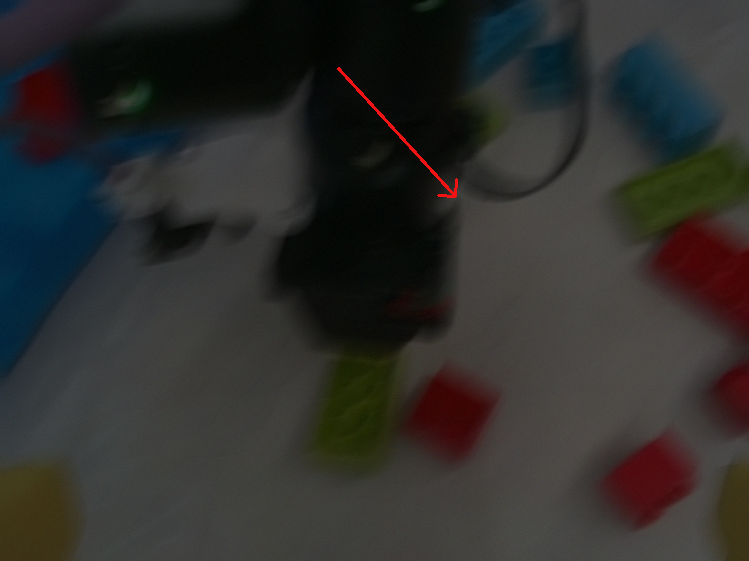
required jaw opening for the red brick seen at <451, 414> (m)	0.034
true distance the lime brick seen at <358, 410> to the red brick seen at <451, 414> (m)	0.043
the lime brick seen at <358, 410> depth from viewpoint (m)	0.305
